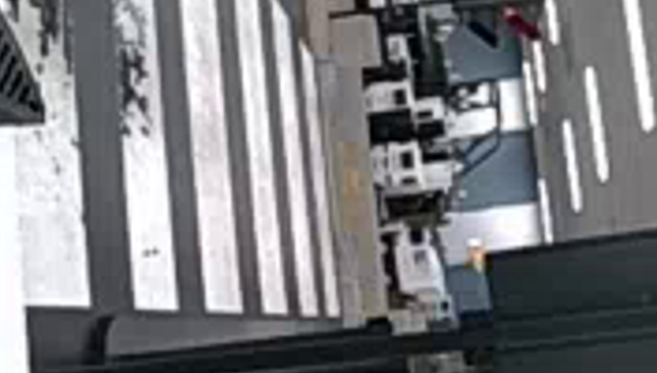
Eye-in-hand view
which is nearer, point (248, 337) or point (251, 87)
point (248, 337)
Identify whichever of point (274, 303) and point (356, 207) lies farther from the camera.
point (356, 207)
How far apart are point (356, 207) and point (274, 303) in real space, point to point in centimetres? Roughly is fine. Write numbers in words.
three hundred four centimetres
Point (498, 341) or point (106, 110): which one is nearer the camera?
point (498, 341)
I'm wondering how far point (498, 341) is from point (106, 110). (in centimetres) Roughly is fine. Write numbers in words.
one hundred sixty-five centimetres
Compute the depth of point (259, 266) in camera coordinates. (in centimetres) Roughly is fine. Write numbers in words.
four hundred forty-two centimetres
